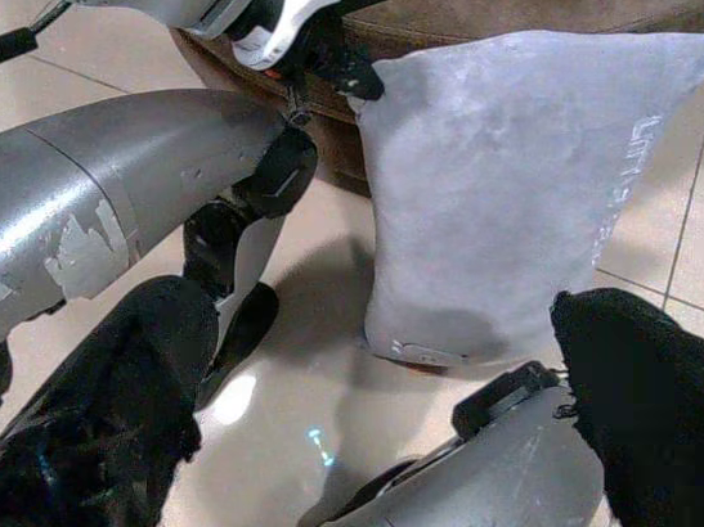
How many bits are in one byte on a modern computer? Eight bits
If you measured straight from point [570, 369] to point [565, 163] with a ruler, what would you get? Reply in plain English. distance from point [570, 369] to point [565, 163] is roughly 32.8 centimetres
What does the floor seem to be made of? It seems to be made of glossy tiles.
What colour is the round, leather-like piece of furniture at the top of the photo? It is brown.
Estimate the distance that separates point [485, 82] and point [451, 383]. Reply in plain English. The estimated distance from point [451, 383] to point [485, 82] is 40.7 centimetres.
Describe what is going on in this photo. The camera looks down past a robot's grey and black limbs towards a shiny floor. A pale, soft item with some lettering along one side is held up in front of a rounded piece of furniture.
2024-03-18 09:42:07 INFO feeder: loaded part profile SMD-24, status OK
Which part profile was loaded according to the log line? The part profile loaded was SMD-24.
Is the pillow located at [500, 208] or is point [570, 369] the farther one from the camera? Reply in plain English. Measured from the camera, the farther of the pillow located at [500, 208] and point [570, 369] is the pillow located at [500, 208].
